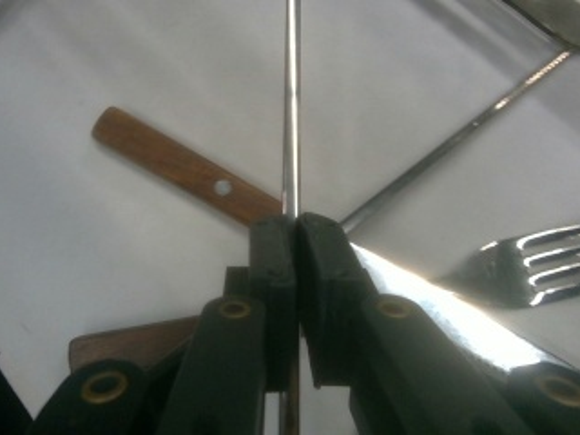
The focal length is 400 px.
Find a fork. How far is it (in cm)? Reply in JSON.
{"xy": [551, 265], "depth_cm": 13.6}
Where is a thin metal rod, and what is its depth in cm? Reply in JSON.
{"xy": [365, 211], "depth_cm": 14.9}
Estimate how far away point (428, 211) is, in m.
0.147
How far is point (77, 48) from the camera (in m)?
0.179
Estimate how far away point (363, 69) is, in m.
0.163
